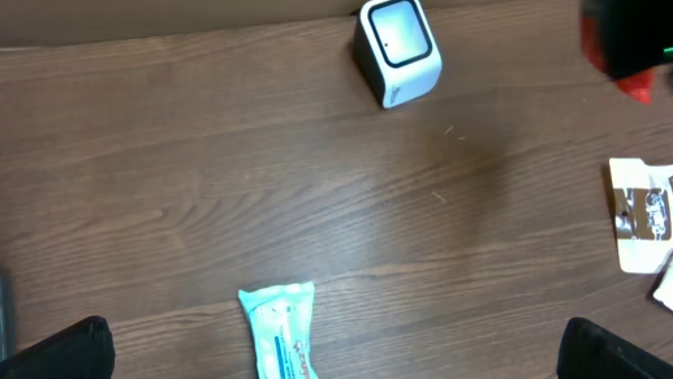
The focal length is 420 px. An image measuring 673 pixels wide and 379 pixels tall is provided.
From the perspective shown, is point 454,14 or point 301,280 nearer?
point 301,280

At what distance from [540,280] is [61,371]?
22.26 inches

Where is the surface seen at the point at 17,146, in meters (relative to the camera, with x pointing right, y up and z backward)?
(-0.396, 0.053, -0.514)

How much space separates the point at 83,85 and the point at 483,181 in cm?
55.1

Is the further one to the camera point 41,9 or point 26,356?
point 41,9

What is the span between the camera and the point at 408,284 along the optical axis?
0.52 metres

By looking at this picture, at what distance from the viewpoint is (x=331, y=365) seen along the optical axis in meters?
0.47

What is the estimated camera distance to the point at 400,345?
19.37 inches

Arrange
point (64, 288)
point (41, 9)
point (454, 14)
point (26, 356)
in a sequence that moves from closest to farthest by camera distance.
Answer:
point (26, 356) → point (64, 288) → point (41, 9) → point (454, 14)

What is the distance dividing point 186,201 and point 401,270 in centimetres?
27.8

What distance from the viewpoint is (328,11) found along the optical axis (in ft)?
2.08

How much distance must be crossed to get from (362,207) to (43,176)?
39.4 centimetres

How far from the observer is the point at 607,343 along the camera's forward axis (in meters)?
0.08

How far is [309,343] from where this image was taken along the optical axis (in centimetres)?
46.7

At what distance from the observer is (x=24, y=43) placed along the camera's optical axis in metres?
0.56

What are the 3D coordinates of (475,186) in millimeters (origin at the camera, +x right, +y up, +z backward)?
(188, 3, -574)

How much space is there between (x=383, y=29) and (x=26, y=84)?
0.47 metres

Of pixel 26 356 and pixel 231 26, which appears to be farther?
pixel 231 26

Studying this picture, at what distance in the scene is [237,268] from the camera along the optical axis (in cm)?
49.8

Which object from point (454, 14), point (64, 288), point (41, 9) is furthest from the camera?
point (454, 14)

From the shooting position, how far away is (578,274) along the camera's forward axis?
0.55m

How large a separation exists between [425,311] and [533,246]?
17.4 cm

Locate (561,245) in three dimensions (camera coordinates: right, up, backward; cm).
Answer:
(29.8, -7.4, -56.1)
